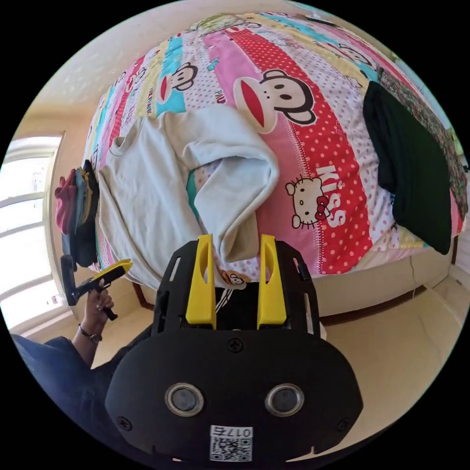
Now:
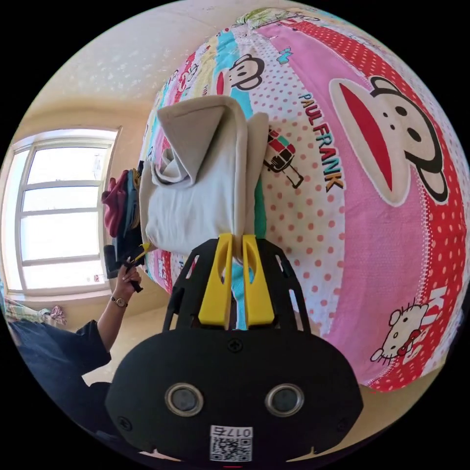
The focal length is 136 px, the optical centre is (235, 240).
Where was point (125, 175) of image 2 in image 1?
[73, 173]
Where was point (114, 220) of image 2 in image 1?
[65, 215]
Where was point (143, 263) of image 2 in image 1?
[96, 259]
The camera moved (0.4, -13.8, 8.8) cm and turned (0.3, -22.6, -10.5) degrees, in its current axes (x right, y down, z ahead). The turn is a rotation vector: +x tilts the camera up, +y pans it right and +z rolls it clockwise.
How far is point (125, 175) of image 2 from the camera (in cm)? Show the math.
Match in image 1: (73, 173)
Lens distortion: too large to triangulate
Depth by eye ≈ 53.8 cm
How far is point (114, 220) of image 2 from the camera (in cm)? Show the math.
Match in image 1: (65, 215)
Lens distortion: too large to triangulate
Depth by eye ≈ 47.9 cm
